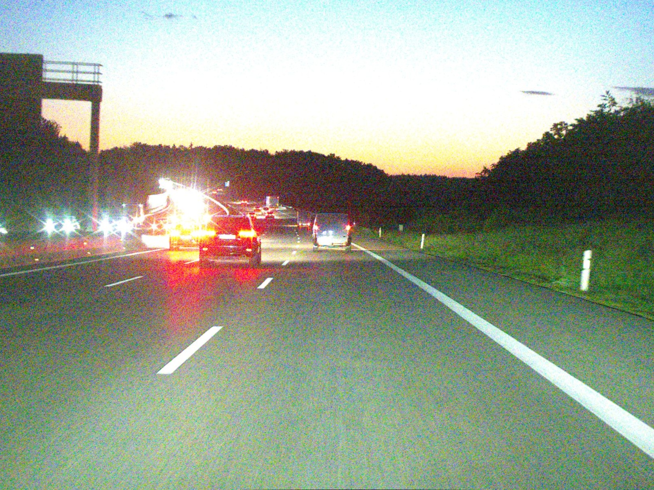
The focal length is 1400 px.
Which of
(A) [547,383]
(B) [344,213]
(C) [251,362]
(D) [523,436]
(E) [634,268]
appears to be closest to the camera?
(D) [523,436]

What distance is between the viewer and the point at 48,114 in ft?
219

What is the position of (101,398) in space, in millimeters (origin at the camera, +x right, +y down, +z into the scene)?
(-1882, 1275, 11758)

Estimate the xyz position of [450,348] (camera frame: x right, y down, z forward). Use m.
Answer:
(1.47, 1.23, 16.69)

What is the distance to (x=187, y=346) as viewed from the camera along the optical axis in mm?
16580

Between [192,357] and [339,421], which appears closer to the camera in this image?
[339,421]

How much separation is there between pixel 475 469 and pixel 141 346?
8.51 metres

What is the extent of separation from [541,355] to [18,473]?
8978 millimetres

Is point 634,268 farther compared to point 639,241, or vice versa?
point 639,241

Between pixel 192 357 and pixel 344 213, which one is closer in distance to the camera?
pixel 192 357

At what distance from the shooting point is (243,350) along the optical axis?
1617 cm

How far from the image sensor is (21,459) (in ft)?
28.9

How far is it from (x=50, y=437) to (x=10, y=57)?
2326 inches

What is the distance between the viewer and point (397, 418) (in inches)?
422

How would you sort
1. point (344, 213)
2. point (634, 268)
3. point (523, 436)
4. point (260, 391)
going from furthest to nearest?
point (344, 213) > point (634, 268) > point (260, 391) > point (523, 436)

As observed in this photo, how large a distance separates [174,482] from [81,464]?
867 mm

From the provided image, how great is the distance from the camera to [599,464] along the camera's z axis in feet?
29.2

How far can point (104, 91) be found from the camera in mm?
65316

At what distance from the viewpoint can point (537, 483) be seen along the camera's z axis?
8.10m

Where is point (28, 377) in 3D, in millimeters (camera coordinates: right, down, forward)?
(-2816, 1241, 13268)

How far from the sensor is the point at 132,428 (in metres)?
10.1

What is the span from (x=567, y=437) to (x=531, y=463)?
4.16ft

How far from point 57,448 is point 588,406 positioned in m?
4.63
